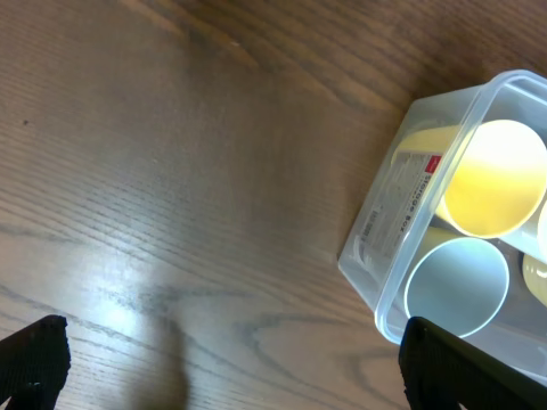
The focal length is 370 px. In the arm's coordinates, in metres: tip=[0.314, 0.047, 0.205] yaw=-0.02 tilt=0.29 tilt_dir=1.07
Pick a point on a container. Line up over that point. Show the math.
Container: pixel (524, 337)
Spot straight below the gripper: (192, 196)
Gap right in the picture ≈ 0.338 m
Gap up in the picture ≈ -0.152 m
Picture right, in the arm's axes = (cos(yaw), sin(yaw)) = (cos(-0.02), sin(-0.02)) = (1.000, -0.020)
Picture up, in the arm's axes = (-sin(yaw), cos(yaw)) = (0.020, 1.000)
Move = gap right × picture right + gap up × picture up = 0.338 × (1.000, -0.020) + (-0.152) × (0.020, 1.000) = (0.335, -0.159) m
New position = tip + move = (0.314, 0.047) + (0.335, -0.159) = (0.649, -0.112) m
Length of the move = √(0.335² + (-0.159)²) = 0.371 m
Already lined up (within 0.02 m)? 0.371 ≥ 0.02, so no
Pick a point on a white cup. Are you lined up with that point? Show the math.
White cup: pixel (456, 288)
Spot straight below the gripper: (192, 196)
Gap right in the picture ≈ 0.196 m
Gap up in the picture ≈ -0.063 m
Picture right, in the arm's axes = (cos(yaw), sin(yaw)) = (cos(-0.02), sin(-0.02)) = (1.000, -0.020)
Picture up, in the arm's axes = (-sin(yaw), cos(yaw)) = (0.020, 1.000)
Move = gap right × picture right + gap up × picture up = 0.196 × (1.000, -0.020) + (-0.063) × (0.020, 1.000) = (0.195, -0.067) m
New position = tip + move = (0.314, 0.047) + (0.195, -0.067) = (0.509, -0.020) m
Length of the move = √(0.195² + (-0.067)²) = 0.206 m
Lined up (within 0.02 m)? 0.206 ≥ 0.02, so no
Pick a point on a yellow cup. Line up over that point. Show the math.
Yellow cup: pixel (496, 189)
Spot straight below the gripper: (192, 196)
Gap right in the picture ≈ 0.207 m
Gap up in the picture ≈ 0.015 m
Picture right, in the arm's axes = (cos(yaw), sin(yaw)) = (cos(-0.02), sin(-0.02)) = (1.000, -0.020)
Picture up, in the arm's axes = (-sin(yaw), cos(yaw)) = (0.020, 1.000)
Move = gap right × picture right + gap up × picture up = 0.207 × (1.000, -0.020) + 0.015 × (0.020, 1.000) = (0.207, 0.011) m
New position = tip + move = (0.314, 0.047) + (0.207, 0.011) = (0.521, 0.058) m
Length of the move = √(0.207² + 0.011²) = 0.207 m
Already lined up (within 0.02 m)? 0.207 ≥ 0.02, so no
